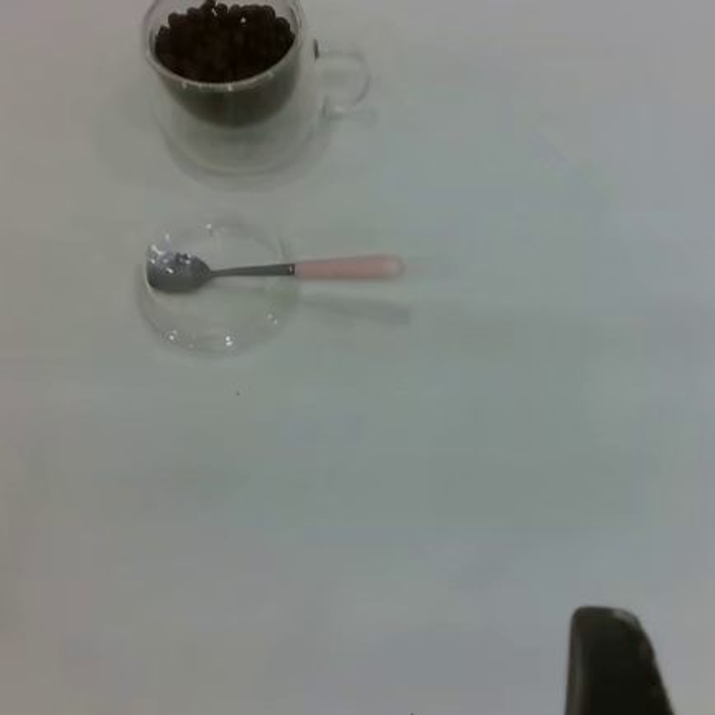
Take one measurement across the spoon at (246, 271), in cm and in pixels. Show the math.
Physical size ≈ 13.9 cm
Endpoints: (147, 271), (399, 271)
Apparent size = 399 - 147 = 252 px
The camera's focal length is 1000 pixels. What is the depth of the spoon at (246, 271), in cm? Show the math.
Depth = focal length × physical size / apparent size = 1000 × 13.9 / 252 = 55.2 cm
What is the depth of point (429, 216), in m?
0.578
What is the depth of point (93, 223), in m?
0.576
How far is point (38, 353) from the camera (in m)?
0.536
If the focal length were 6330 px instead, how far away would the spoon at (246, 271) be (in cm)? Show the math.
Depth = focal length × physical size / apparent size = 6330 × 13.9 / 252 = 349.2 cm
